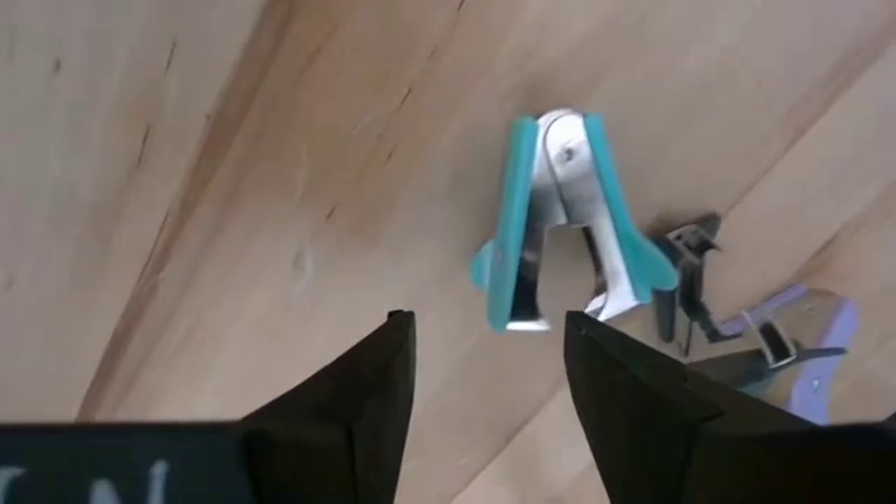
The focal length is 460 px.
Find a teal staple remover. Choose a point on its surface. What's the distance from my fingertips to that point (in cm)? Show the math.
Where the fingertips would meet: at (493, 336), depth: about 11.0 cm
Teal staple remover: at (562, 181), depth: about 10.6 cm
Forward = object depth - fingertip depth = 10.6 - 11.0 = -0.4 cm
Right of the fingertips: about 1.6 cm
Down from the fingertips: about -3.7 cm
Straight-line distance = sqrt(forward^2 + right^2 + down^2) = sqrt((-0.4)^2 + 1.6^2 + (-3.7)^2) = 4.1 cm
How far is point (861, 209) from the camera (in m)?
0.155
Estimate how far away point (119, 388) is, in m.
0.123
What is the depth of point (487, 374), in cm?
15.4
